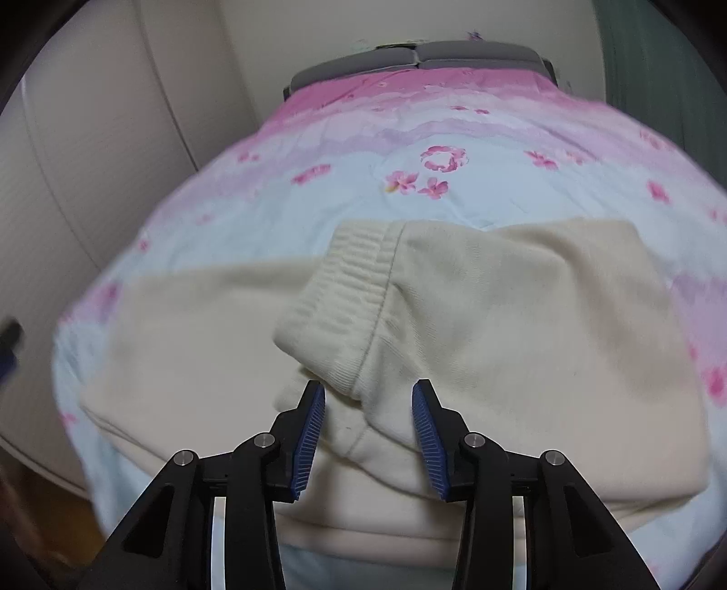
Depth reading at the pants at <522, 317>, in m? Number only.
0.148

how far is the ribbed cuff at <336, 309> from the point at <326, 351> in real life
(in m) Number only.
0.024

Which has the larger distance to the camera, the point at <162, 352> or the ribbed cuff at <336, 309>?
point at <162, 352>

Where along the depth axis is the point at <376, 499>, counting from the camera, in m? Number only.
0.112

Need the camera-distance difference: the point at <542, 109> minus the point at <278, 293>. (in m) Number only.
0.216

